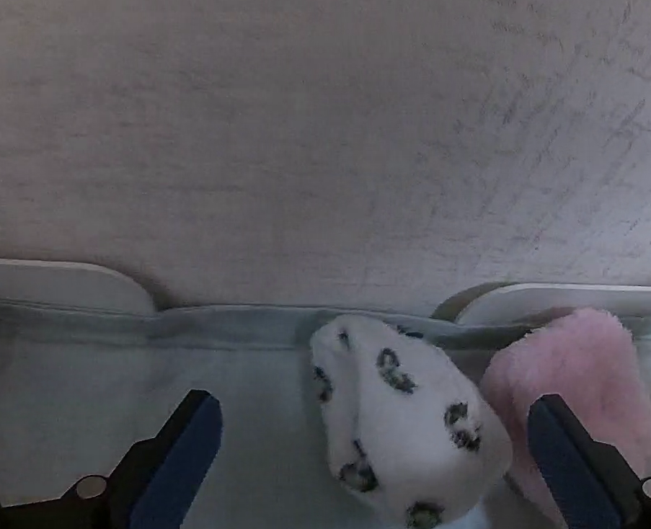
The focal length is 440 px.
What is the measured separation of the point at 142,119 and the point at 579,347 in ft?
0.452

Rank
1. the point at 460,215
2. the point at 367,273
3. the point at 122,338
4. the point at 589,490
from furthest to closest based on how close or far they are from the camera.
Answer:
the point at 122,338 → the point at 367,273 → the point at 460,215 → the point at 589,490

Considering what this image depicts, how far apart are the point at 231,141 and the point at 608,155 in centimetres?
9.3

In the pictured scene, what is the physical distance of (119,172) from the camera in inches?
4.11

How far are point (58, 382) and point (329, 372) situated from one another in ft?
0.358

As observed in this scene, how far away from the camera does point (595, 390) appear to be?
0.381 ft

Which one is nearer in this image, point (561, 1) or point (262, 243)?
point (561, 1)

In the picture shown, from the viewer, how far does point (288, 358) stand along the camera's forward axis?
0.168m

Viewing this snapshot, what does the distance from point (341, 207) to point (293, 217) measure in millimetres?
13

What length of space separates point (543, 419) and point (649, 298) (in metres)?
0.116

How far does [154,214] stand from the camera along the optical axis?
11.8 cm

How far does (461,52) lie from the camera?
0.255ft

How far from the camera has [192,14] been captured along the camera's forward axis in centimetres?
7.2

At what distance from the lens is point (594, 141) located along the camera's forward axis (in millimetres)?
92

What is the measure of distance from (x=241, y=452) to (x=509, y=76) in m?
0.143

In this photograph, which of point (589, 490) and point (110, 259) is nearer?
point (589, 490)

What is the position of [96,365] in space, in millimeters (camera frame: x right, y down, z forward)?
(-91, 38, 156)

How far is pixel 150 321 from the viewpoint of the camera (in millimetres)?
159

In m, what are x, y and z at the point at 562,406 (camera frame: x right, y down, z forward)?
(0.052, 0.031, 0.084)

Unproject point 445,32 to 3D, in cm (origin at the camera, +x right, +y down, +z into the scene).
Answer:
(2.2, -4.5, 7.4)

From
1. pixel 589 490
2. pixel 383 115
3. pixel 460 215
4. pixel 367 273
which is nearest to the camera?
pixel 589 490

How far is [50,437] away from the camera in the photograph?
0.454 ft

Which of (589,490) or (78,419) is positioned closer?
(589,490)
